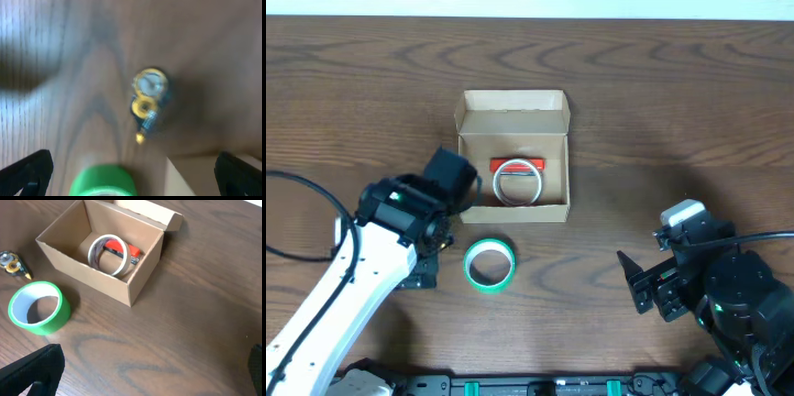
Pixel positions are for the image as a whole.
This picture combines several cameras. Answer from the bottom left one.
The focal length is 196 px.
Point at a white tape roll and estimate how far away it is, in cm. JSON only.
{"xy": [92, 253], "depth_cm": 41.7}
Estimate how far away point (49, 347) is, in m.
0.087
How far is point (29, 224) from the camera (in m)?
0.483
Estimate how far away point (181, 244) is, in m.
0.487
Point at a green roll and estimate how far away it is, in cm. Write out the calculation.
Pixel: (49, 324)
Endpoints: (22, 286), (54, 331)
Size in the image = √((54 - 22)² + (331 - 286)²) = 55 px
Real size ≈ 10.0 cm
Distance = focal length · real size / size in the image = 196 · 10.0 / 55 = 35.6 cm
